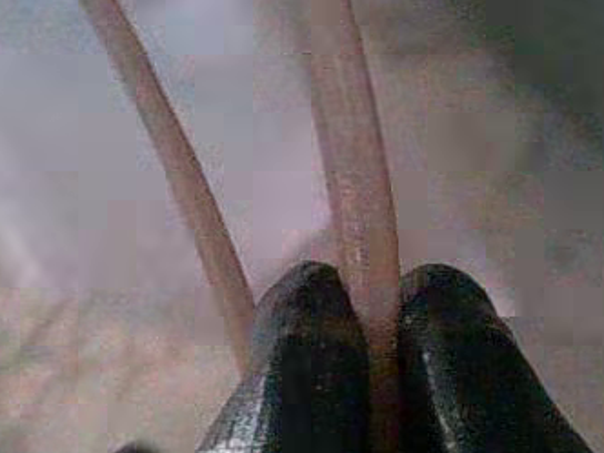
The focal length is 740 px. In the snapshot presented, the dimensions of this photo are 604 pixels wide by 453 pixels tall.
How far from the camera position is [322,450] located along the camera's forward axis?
0.203 ft

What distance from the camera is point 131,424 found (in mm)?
713

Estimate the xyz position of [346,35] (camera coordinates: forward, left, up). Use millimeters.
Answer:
(87, -5, 22)

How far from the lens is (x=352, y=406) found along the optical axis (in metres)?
0.067

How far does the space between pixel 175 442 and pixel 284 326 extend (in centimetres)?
66.4

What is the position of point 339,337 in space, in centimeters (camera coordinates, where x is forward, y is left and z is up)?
(7.4, -0.4, -1.1)

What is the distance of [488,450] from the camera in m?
0.061

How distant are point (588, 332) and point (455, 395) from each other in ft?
2.046

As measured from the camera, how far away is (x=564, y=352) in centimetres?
63.8

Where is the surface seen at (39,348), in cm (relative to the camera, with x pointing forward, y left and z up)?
(76.1, 27.3, -12.7)

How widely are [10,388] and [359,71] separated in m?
0.760

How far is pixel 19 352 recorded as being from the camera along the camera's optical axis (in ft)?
2.511

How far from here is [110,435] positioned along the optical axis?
716 mm

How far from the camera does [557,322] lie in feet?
2.116

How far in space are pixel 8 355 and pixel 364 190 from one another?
2.503 feet

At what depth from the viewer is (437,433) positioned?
0.213ft
